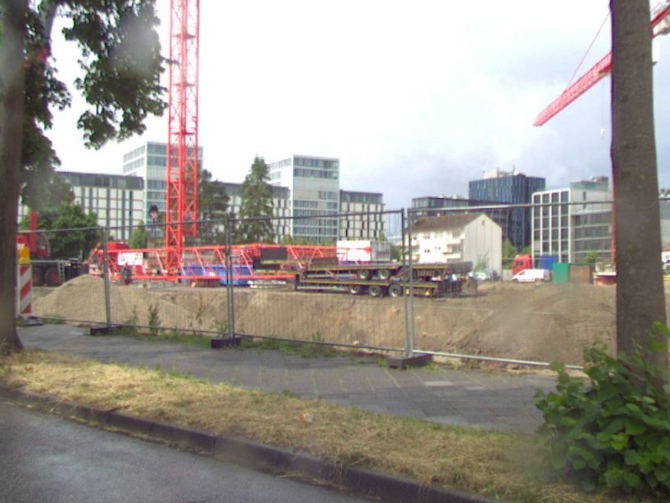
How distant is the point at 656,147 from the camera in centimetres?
482

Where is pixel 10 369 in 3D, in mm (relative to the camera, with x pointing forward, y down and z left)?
(9370, 1414, 4008)

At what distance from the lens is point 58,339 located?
1349cm

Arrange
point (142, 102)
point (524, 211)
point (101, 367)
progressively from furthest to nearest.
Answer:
point (142, 102), point (101, 367), point (524, 211)

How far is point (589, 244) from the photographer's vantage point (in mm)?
8221

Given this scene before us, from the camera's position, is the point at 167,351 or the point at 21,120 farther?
the point at 167,351

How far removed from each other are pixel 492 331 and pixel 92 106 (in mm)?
24707

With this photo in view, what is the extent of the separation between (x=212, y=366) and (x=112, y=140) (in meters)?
4.90

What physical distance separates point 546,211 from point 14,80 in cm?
716

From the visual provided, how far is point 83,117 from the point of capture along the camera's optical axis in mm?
12421

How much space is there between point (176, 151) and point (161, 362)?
62872 mm

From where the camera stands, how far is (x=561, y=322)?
1248 inches

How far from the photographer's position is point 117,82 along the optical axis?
35.4ft

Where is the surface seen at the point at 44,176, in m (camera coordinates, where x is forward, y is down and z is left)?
(12.67, -1.22, 4.84)

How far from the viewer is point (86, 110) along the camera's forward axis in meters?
12.1

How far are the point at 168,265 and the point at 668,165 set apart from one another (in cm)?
6910

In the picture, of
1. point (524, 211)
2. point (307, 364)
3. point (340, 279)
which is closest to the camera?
point (524, 211)

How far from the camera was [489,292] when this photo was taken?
47003 millimetres

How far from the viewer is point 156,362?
33.7 ft

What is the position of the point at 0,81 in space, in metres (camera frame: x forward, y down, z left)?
(10.31, -2.24, 4.56)

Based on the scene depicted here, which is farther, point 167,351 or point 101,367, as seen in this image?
point 167,351

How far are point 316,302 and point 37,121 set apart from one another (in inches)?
1198

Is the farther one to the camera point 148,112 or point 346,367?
point 148,112
